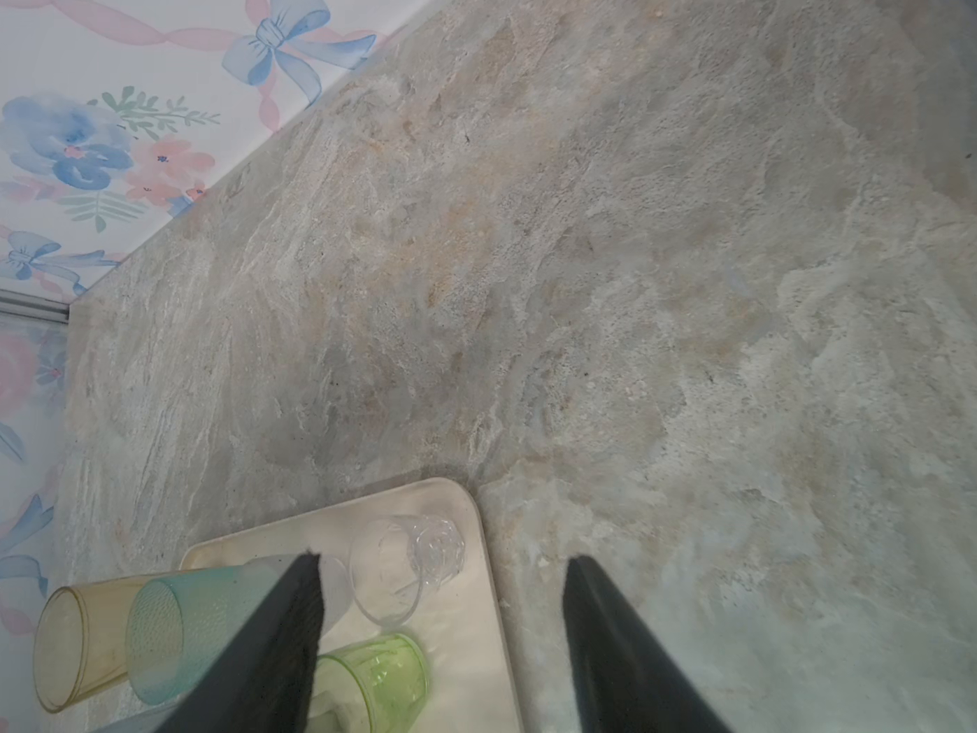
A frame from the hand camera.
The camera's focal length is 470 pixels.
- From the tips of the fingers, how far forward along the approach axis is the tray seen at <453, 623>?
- 6.4 in more.
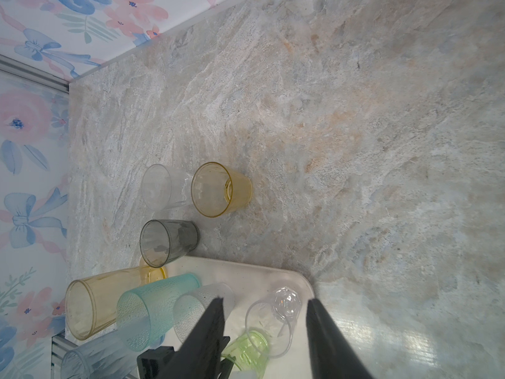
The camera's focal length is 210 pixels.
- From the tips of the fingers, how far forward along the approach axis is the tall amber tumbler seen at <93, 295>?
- 6.1 in more.
